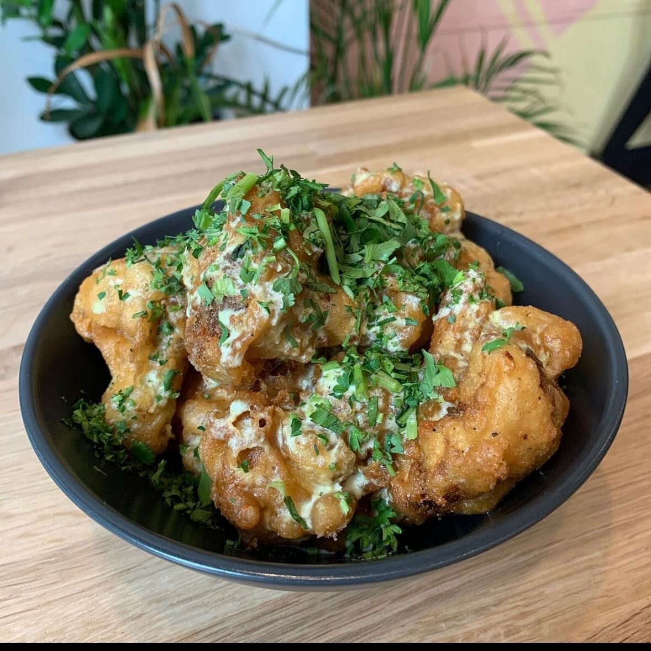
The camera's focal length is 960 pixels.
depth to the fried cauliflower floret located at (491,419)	315 millimeters.
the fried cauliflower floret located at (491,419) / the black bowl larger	The black bowl.
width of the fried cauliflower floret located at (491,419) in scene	52 millimeters.
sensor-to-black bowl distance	300 millimeters.
